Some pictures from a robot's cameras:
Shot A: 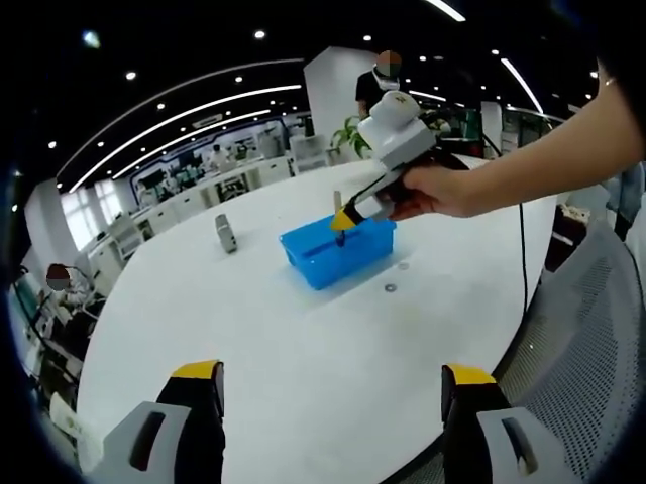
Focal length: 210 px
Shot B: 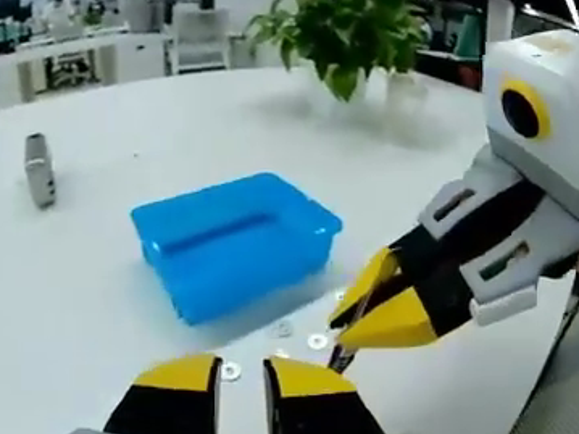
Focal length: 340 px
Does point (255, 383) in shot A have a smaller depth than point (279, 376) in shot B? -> No
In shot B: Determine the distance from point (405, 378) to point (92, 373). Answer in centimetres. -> Around 24.1 centimeters
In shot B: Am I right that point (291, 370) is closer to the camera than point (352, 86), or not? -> Yes
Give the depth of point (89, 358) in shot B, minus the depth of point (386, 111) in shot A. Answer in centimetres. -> 5.1 centimeters
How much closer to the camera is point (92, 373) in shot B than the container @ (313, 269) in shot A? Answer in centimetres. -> 7.9 centimeters
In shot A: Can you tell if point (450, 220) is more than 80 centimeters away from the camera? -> No
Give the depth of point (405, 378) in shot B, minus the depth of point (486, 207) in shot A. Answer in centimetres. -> 6.0 centimeters
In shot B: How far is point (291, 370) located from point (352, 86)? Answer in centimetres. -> Around 63.1 centimeters
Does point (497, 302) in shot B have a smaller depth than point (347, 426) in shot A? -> Yes
